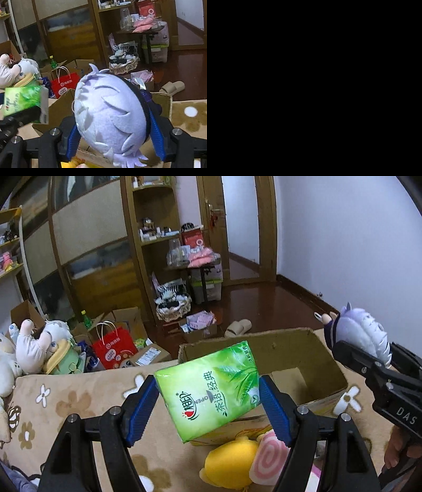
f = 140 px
Of the tissue pack at (x=23, y=100) and the spot at pixel (x=206, y=98), the camera is closer to the tissue pack at (x=23, y=100).
Of the spot at pixel (x=7, y=110) and the lilac-haired plush doll at (x=109, y=118), nearest the camera position is the lilac-haired plush doll at (x=109, y=118).
From the tissue pack at (x=23, y=100) to the lilac-haired plush doll at (x=109, y=118) it is 0.148 m.
From where the picture was taken, the spot at pixel (x=90, y=30) is about 1.307 m away.
The spot at pixel (x=12, y=146) has a depth from the camera of 0.062 m.
The distance between the lens and the spot at pixel (x=58, y=17) is 1.346 m.
As the crow flies, the spot at pixel (x=32, y=135) to the spot at pixel (x=90, y=30) is 1.168 m.
